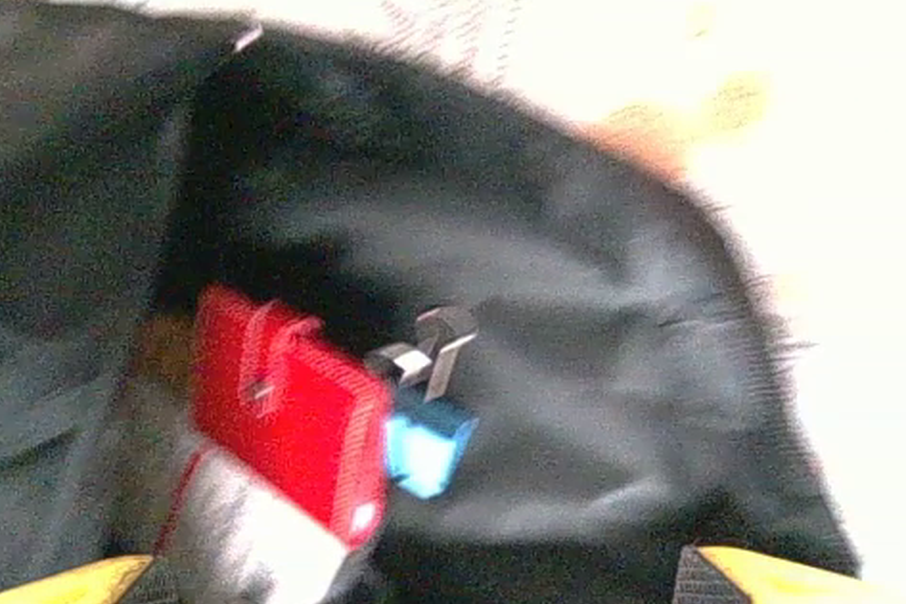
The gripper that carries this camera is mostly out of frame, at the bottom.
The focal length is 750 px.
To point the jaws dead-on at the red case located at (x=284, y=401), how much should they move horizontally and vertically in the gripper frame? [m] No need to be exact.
To line the gripper up with the red case located at (x=284, y=401) in its own frame, it should move 0.05 m left and 0.09 m down.
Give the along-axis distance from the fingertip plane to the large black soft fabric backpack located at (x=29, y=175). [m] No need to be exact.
The large black soft fabric backpack located at (x=29, y=175) is 0.12 m ahead.
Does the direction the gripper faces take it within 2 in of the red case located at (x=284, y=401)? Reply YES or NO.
NO
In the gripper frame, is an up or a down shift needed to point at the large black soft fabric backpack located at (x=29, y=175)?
For pointing at the large black soft fabric backpack located at (x=29, y=175), the required vertical shift in the end effector's frame is up.
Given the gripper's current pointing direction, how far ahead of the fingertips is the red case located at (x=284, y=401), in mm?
That'd be 186 mm.
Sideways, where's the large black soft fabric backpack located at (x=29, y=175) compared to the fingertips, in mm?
99 mm left, roughly.
